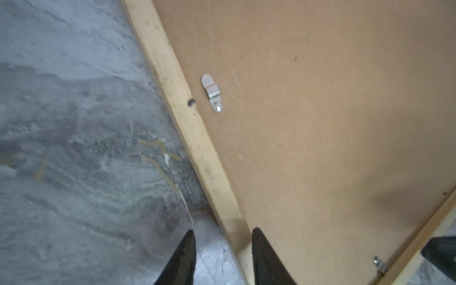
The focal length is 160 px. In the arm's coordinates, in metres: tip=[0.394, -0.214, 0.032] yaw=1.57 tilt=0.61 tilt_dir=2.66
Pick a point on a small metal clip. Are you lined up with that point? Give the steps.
Small metal clip: at (211, 87)
Where the gripper would land if lowered straight down: (213, 226)
Offset right in the picture ≈ -0.005 m
Offset up in the picture ≈ 0.087 m
Picture right, in the arm's axes = (cos(yaw), sin(yaw)) = (cos(1.57), sin(1.57)) = (0.001, 1.000)
Picture up, in the arm's axes = (-sin(yaw), cos(yaw)) = (-1.000, 0.001)
Move = offset right × picture right + offset up × picture up = -0.005 × (0.001, 1.000) + 0.087 × (-1.000, 0.001) = (-0.087, -0.005) m
Goal = tip + move = (0.394, -0.214) + (-0.087, -0.005) = (0.307, -0.219) m
Distance to move = √((-0.087)² + (-0.005)²) = 0.087 m
Lined up (within 0.02 m)? 0.087 ≥ 0.02, so no
